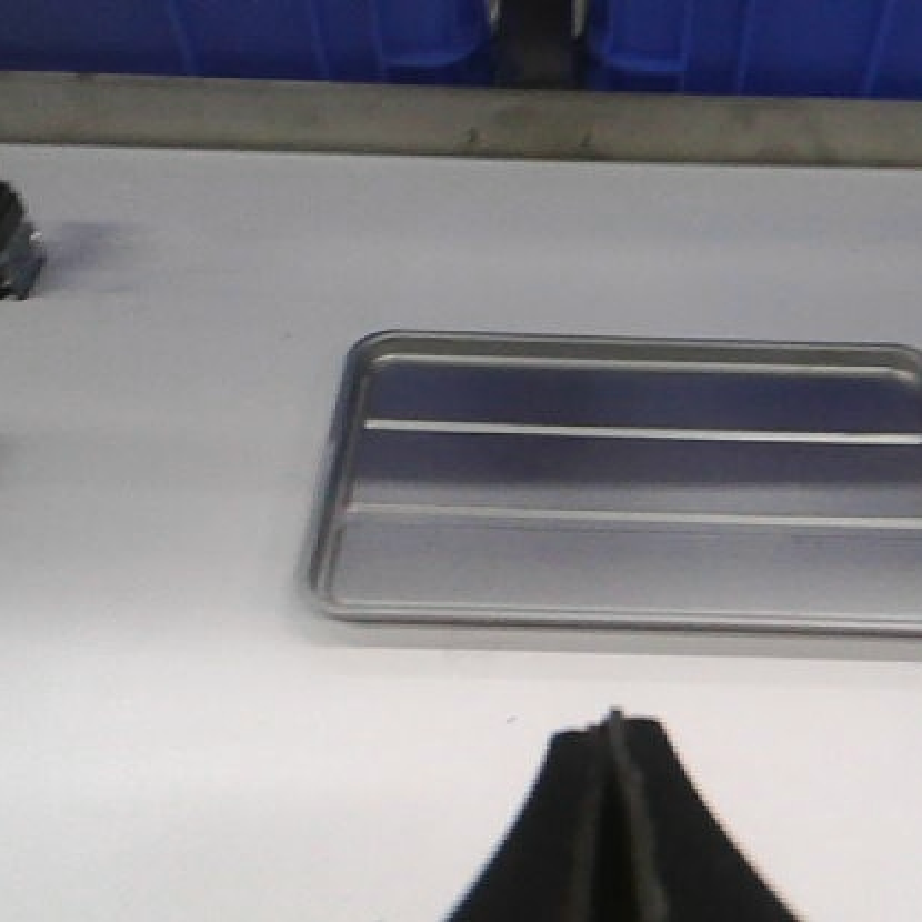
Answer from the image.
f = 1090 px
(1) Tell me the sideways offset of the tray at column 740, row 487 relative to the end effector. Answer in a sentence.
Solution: To line the gripper up with the tray, it needs to move 5.1 centimeters to the right.
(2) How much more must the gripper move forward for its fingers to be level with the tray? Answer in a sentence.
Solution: For the fingertips to be even with the tray, the arm must advance 28.2 centimeters.
